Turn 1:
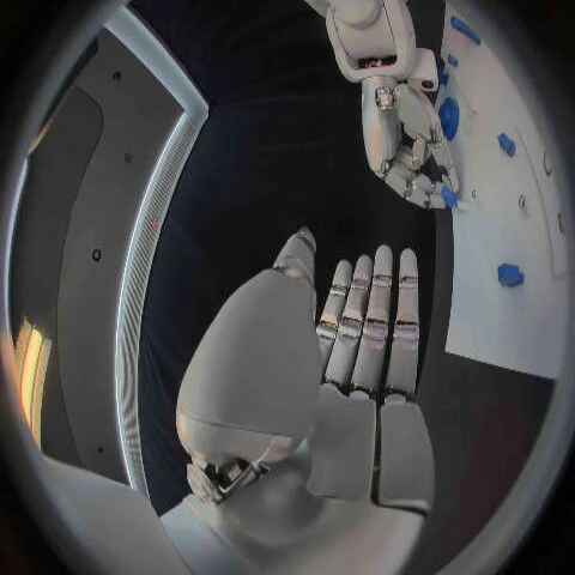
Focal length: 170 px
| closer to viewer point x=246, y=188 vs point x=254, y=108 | Point x=246, y=188. |
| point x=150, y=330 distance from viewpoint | 781 mm. |
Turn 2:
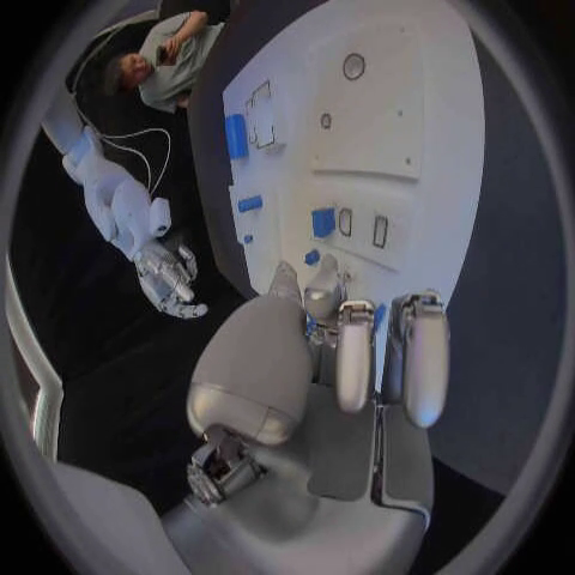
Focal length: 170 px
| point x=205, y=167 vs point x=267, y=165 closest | Point x=267, y=165. |
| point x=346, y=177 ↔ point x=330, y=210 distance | 31 mm. |
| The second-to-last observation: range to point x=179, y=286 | 736 mm. |
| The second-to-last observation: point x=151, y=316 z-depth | 793 mm. |
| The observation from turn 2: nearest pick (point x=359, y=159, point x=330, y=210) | Point x=359, y=159. |
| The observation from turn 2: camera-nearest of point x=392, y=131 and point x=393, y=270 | Point x=392, y=131. |
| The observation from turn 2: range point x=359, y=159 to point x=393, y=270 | 86 mm. |
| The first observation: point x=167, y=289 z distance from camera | 770 mm. |
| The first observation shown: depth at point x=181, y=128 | 853 mm. |
